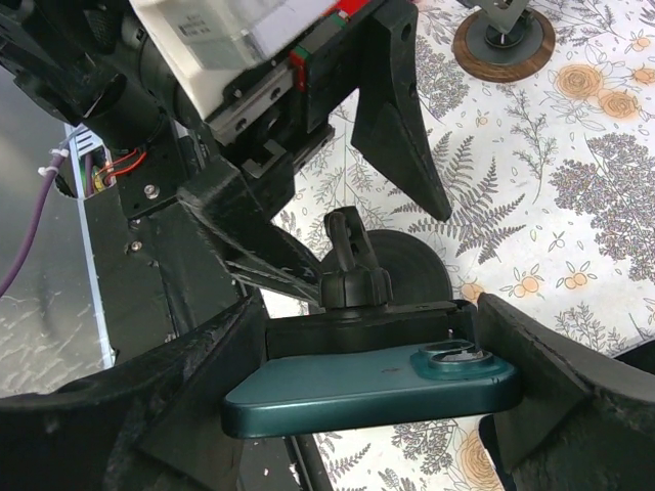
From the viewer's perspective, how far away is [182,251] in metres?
0.415

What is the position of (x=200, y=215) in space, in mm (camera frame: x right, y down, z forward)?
(-45, -11, 163)

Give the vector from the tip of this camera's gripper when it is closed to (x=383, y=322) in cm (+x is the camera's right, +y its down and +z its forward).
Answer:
(0.4, 0.7, 0.3)

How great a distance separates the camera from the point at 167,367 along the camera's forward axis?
8.9cm

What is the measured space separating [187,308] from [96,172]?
0.198 meters

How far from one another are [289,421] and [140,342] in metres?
0.333

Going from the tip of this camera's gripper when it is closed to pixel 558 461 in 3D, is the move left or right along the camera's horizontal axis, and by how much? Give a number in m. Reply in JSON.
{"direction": "right", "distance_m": 0.029}

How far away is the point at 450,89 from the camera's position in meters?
0.408

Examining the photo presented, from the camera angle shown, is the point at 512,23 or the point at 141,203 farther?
the point at 141,203

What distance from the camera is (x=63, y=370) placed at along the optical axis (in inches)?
15.82

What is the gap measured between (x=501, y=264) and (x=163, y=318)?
0.286 metres

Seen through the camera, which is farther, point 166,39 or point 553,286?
point 553,286

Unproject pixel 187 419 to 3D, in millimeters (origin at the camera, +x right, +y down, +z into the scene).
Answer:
(-27, 35, 90)

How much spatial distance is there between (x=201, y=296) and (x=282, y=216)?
0.324 feet

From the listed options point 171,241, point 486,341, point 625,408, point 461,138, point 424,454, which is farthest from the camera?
point 171,241

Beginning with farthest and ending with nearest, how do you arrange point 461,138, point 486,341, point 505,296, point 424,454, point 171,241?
point 171,241 > point 461,138 > point 505,296 > point 424,454 > point 486,341

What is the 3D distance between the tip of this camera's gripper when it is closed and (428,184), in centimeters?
11.4

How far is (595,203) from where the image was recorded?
33.2 centimetres

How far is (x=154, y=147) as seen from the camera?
46.3cm

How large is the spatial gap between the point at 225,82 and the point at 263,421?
0.119m

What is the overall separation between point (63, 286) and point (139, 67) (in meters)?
0.305

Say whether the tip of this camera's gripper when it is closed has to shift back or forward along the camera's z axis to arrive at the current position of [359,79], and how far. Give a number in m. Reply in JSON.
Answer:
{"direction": "forward", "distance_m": 0.070}

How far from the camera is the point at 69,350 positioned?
40.8 centimetres

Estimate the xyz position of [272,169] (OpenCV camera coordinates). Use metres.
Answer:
(-0.024, -0.034, 0.203)

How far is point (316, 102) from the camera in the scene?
20.0 cm

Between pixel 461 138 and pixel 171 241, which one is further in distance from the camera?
pixel 171 241

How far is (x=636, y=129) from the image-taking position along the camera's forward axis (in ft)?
1.132
